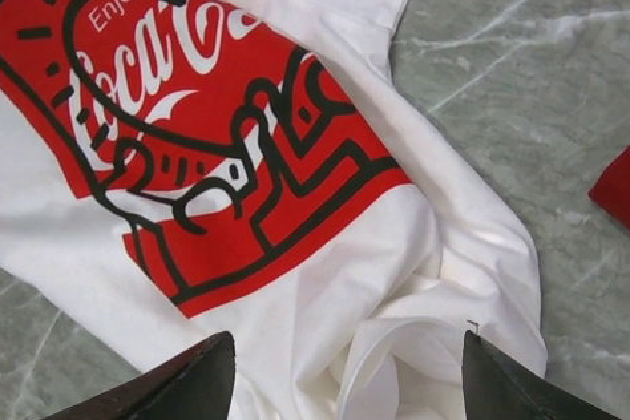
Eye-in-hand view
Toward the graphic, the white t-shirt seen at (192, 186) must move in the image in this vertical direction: up.
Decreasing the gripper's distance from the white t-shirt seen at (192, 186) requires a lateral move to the left.
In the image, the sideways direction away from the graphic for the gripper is right.
